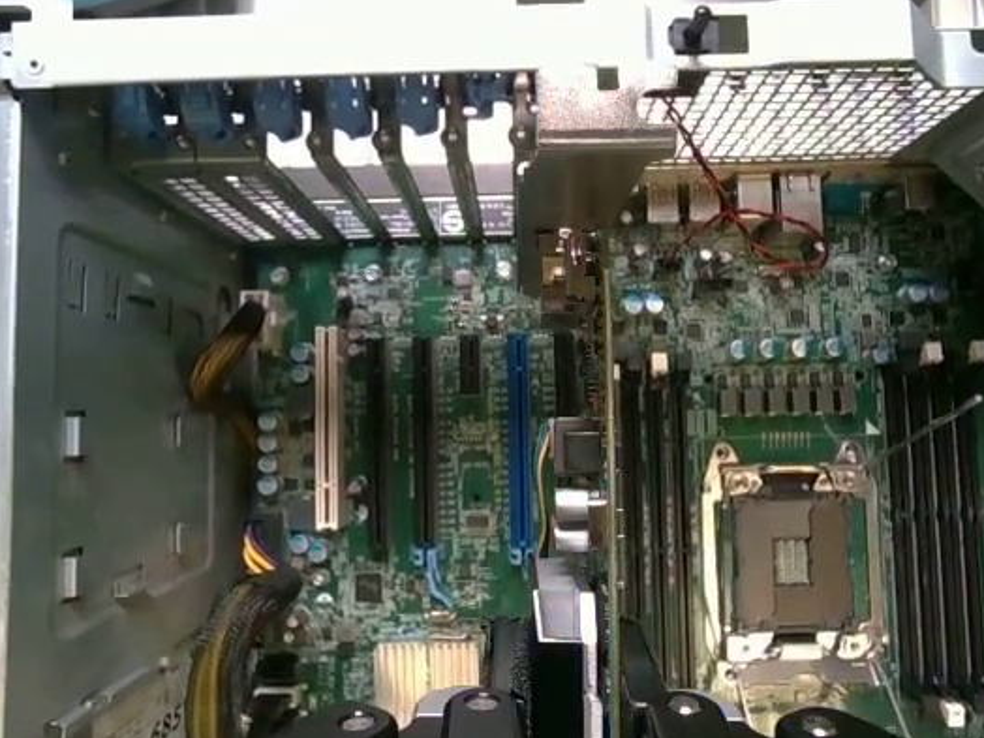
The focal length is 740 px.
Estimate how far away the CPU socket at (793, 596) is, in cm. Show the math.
True size ≈ 8.7 cm
Opposite edges: (793, 466), (793, 673)
Size in the image = 673 - 466 = 207 px
Depth = focal length * true size / size in the image = 740 * 8.7 / 207 = 31.1 cm
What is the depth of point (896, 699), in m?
0.311
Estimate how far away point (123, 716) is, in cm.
22.9
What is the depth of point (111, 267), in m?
0.227
